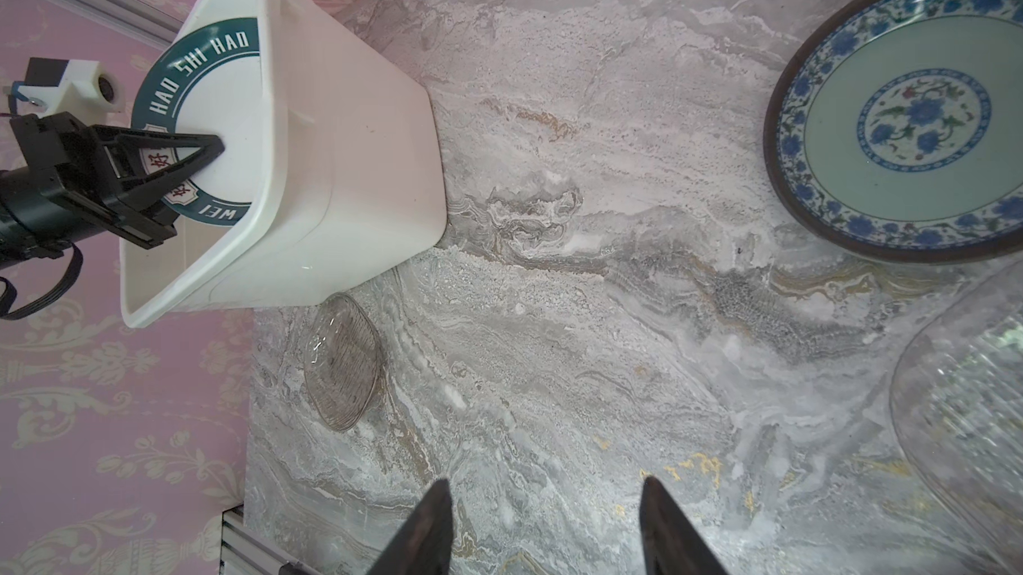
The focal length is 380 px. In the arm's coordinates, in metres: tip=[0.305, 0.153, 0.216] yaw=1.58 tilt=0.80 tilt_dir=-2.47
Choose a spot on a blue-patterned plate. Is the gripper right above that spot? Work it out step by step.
Blue-patterned plate: at (924, 117)
Going straight down, the gripper lands at: (694, 393)
Offset right in the image: about 0.131 m
Offset up in the image: about 0.151 m
Image right, in the arm's axes = (cos(yaw), sin(yaw)) = (cos(1.58), sin(1.58)) = (-0.009, 1.000)
Image up, in the arm's axes = (-sin(yaw), cos(yaw)) = (-1.000, -0.009)
Move = offset right * image right + offset up * image up = 0.131 * (-0.009, 1.000) + 0.151 * (-1.000, -0.009) = (-0.152, 0.130) m
Target = tip + move = (0.305, 0.153) + (-0.152, 0.130) = (0.153, 0.283) m
Length of the move = sqrt((-0.152)^2 + 0.130^2) = 0.200 m
Lined up (within 0.02 m)? 0.200 >= 0.02, so no
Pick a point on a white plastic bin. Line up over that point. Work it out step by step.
White plastic bin: at (332, 140)
Going straight down, the gripper lands at: (694, 393)
Offset right in the image: about -0.229 m
Offset up in the image: about 0.178 m
Image right, in the arm's axes = (cos(yaw), sin(yaw)) = (cos(1.58), sin(1.58)) = (-0.009, 1.000)
Image up, in the arm's axes = (-sin(yaw), cos(yaw)) = (-1.000, -0.009)
Move = offset right * image right + offset up * image up = -0.229 * (-0.009, 1.000) + 0.178 * (-1.000, -0.009) = (-0.176, -0.231) m
Target = tip + move = (0.305, 0.153) + (-0.176, -0.231) = (0.129, -0.078) m
Length of the move = sqrt((-0.176)^2 + (-0.231)^2) = 0.290 m
Lined up already (within 0.02 m)? 0.290 >= 0.02, so no
